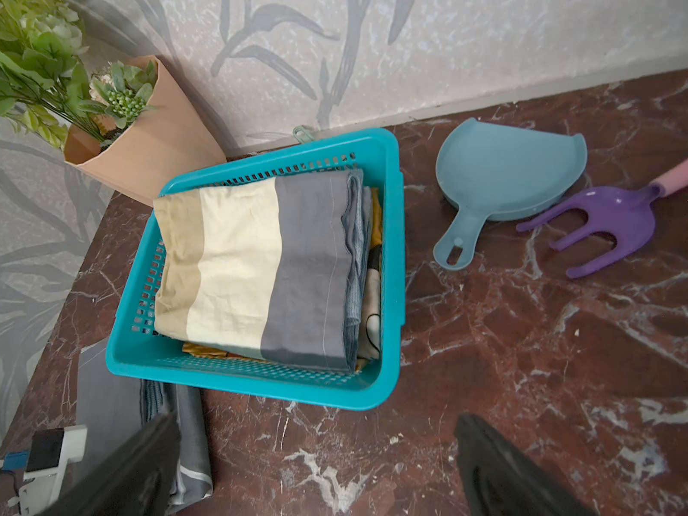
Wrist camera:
As seen by the hand camera, should the hand move up or down to line up on the blue scoop at x=506, y=174? Answer in JSON. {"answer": "up"}
I need to know which of the purple hand rake at x=608, y=222 and the basket at x=252, y=389 is closer to the gripper fingertips. Answer in JSON. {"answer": "basket"}
Approach-axis distance from fingertips to the blue scoop at x=506, y=174, please. I need it in mm. Answer in JSON. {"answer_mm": 292}
How should I move, left or right, to get my gripper in line with the blue scoop at x=506, y=174? Answer in JSON. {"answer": "right"}
